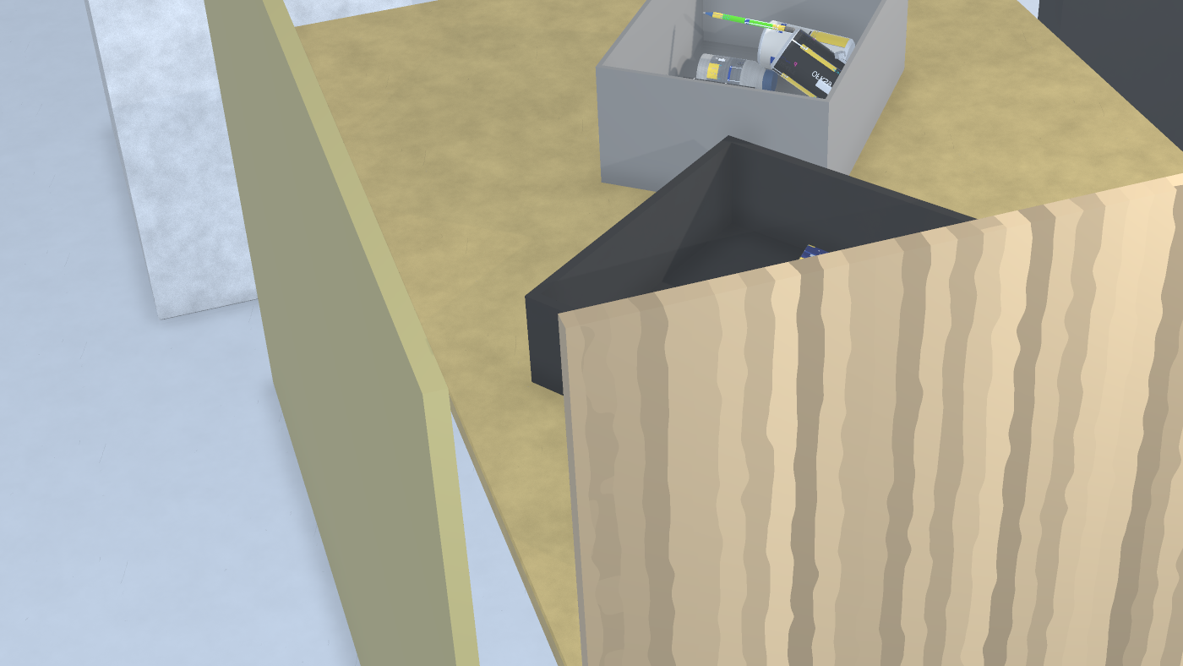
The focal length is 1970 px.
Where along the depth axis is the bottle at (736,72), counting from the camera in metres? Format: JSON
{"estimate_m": 2.68}
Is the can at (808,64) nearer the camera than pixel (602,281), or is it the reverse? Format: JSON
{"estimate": "pixel (602,281)"}
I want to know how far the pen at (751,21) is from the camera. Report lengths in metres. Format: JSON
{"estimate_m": 2.66}
